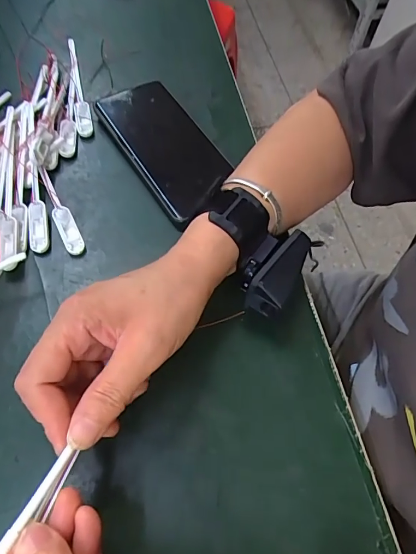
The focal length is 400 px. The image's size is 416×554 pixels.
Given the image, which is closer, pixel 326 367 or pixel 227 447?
pixel 227 447

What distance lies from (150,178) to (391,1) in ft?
5.042

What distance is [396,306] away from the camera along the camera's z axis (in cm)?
30.5

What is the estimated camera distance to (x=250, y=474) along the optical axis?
0.255 m

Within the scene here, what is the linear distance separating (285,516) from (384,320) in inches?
6.37

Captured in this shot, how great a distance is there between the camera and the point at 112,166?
367 mm

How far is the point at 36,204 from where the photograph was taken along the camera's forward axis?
329 millimetres

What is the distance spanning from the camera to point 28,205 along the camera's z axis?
328mm

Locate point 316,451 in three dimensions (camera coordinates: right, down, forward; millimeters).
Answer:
(70, 114, 262)

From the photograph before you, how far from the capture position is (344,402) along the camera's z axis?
0.913 feet

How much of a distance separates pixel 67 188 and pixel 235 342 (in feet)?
0.645

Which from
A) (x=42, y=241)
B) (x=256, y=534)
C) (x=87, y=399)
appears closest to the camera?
(x=87, y=399)

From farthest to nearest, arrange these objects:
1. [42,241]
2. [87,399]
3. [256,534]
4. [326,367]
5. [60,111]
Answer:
[60,111]
[42,241]
[326,367]
[256,534]
[87,399]

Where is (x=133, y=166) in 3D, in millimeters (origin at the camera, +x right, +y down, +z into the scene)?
(-67, -99, 363)

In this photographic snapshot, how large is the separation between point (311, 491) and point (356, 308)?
0.903 feet

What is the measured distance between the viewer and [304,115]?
328 mm

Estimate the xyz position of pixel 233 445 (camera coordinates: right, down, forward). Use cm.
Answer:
(1.7, 10.9, 26.3)

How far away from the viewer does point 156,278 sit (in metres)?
0.230

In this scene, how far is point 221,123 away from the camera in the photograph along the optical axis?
15.54 inches

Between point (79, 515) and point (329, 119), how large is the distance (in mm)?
318

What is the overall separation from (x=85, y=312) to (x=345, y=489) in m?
0.193

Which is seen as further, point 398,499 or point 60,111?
point 60,111

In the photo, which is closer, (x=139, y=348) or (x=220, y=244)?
(x=139, y=348)
